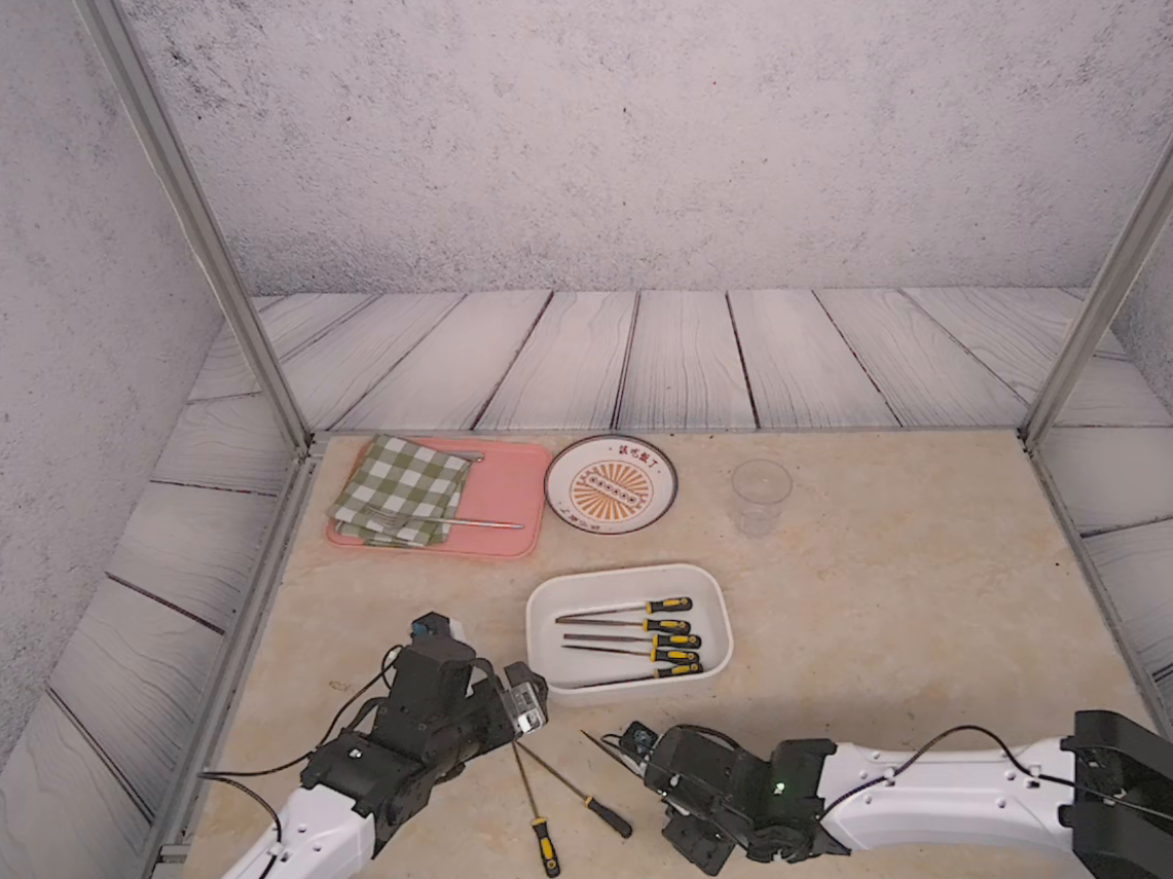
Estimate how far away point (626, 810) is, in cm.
86.0
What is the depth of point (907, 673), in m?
0.968
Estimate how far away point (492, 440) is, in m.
1.244
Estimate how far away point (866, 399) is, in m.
1.233
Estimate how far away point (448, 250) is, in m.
1.036
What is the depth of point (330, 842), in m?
0.532
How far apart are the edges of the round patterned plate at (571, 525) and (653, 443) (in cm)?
18.7
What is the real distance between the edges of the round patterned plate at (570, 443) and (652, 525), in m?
0.190
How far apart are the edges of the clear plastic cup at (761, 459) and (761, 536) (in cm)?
11.0
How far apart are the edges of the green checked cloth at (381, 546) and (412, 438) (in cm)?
18.5
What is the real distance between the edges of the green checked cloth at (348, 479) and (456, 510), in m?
0.175
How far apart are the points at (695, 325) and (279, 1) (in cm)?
62.0
